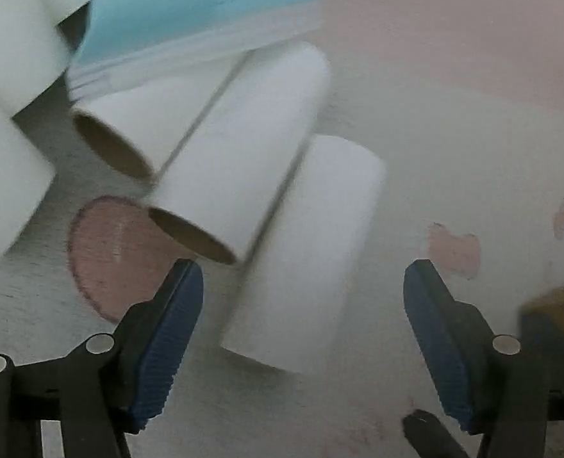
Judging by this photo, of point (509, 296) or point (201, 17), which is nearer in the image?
point (201, 17)

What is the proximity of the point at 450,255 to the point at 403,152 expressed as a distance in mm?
76

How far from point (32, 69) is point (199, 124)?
0.072 meters

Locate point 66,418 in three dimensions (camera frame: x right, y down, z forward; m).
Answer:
(-0.040, 0.037, 0.060)

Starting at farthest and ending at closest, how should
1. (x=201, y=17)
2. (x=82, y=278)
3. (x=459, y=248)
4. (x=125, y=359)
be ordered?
(x=459, y=248) → (x=82, y=278) → (x=201, y=17) → (x=125, y=359)

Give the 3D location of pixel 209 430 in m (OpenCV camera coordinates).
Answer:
(-0.033, 0.093, 0.161)

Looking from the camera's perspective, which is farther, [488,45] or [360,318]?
[488,45]

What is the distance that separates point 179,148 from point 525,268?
28.9cm

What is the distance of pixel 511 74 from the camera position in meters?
0.318

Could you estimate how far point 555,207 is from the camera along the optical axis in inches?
13.04

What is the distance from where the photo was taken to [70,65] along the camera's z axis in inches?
4.65

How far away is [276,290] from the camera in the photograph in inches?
5.97

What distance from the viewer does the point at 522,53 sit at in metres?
0.313

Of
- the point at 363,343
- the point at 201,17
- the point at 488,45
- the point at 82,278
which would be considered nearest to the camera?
the point at 201,17

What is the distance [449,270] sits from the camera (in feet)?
0.800

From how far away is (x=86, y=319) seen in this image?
0.480 feet

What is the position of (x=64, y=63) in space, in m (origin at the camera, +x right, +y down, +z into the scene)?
(-0.086, -0.060, 0.127)

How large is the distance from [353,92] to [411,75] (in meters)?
0.062

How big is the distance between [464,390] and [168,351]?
0.224 feet

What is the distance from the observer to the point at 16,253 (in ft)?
0.446

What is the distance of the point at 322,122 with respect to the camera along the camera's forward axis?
0.708 feet

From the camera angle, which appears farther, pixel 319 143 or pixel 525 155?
pixel 525 155

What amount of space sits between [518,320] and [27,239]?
0.329 meters
